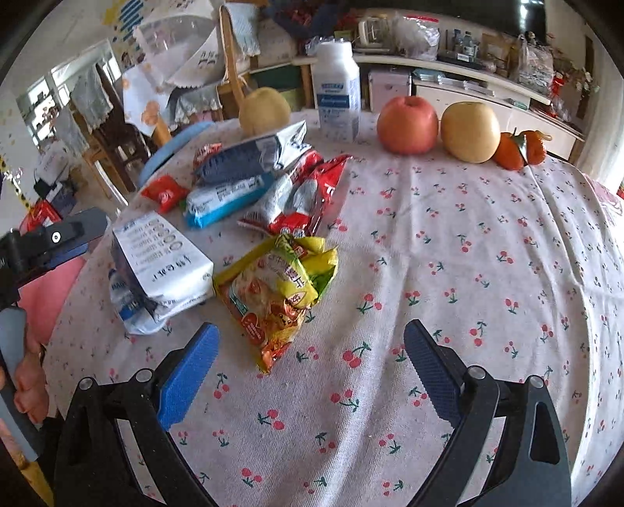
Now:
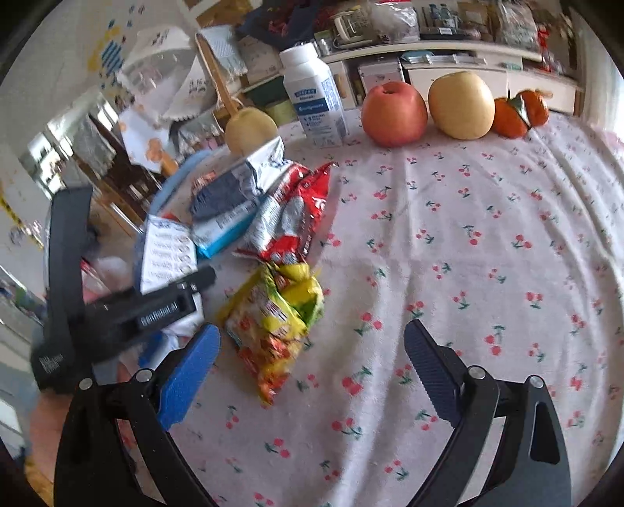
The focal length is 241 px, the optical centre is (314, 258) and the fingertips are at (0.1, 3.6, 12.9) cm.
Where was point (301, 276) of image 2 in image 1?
[319, 248]
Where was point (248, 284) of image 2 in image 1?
[257, 252]
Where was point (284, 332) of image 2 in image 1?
[298, 299]
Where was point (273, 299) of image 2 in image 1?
[293, 265]
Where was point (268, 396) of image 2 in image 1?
[268, 364]
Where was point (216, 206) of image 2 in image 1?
[230, 173]
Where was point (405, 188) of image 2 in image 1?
[409, 192]
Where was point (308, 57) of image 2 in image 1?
[343, 54]
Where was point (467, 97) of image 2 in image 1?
[477, 126]
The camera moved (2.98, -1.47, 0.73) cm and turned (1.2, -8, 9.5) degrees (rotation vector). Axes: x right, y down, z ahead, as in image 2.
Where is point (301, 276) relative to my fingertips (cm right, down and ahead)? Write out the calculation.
In image 1: (319, 248)
Lens distortion: small
With the camera's turn undone = (319, 248) rotated by (-1.2, 8, -9.5) degrees = (351, 249)
Disparity in x = 351 - 301 = 50 px
Pixels from centre = 351 - 314 = 37 px
Depth = (focal length * move right - pixels from centre * move ahead) / disparity = (241 * 2.98 - 37 * 0.73) / 50 = (718.18 - 27.01) / 50 = 691.17 / 50 = 13.8 cm
Right of the camera = (x - centre x) * depth / focal length = (301 - 314) * 13.8 / 241 = -0.7 cm
Down from the camera = (y - centre y) * depth / focal length = (276 - 258) * 13.8 / 241 = 1.0 cm
From the fingertips = (right, down, depth) - fingertips = (-0.7, 1.0, 13.8) - (0.1, 3.6, 12.9) = (-0.8, -2.6, 0.9) cm
Between the fingers? no
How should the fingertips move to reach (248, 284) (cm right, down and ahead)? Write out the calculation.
In image 1: (257, 252)
Lens distortion: small
With the camera's turn undone = (257, 252) rotated by (-1.2, 8, -9.5) degrees = (292, 264)
Disparity in x = 292 - 248 = 44 px
Pixels from centre = 292 - 314 = -22 px
Depth = (focal length * move right - pixels from centre * move ahead) / disparity = (241 * 2.98 - (-22) * 0.73) / 44 = (718.18 - (-16.06)) / 44 = 734.24 / 44 = 16.7 cm
Right of the camera: about -4.7 cm
Down from the camera: about 1.9 cm
From the fingertips = (right, down, depth) - fingertips = (-4.7, 1.9, 16.7) - (0.1, 3.6, 12.9) = (-4.8, -1.7, 3.8) cm
Between the fingers? no
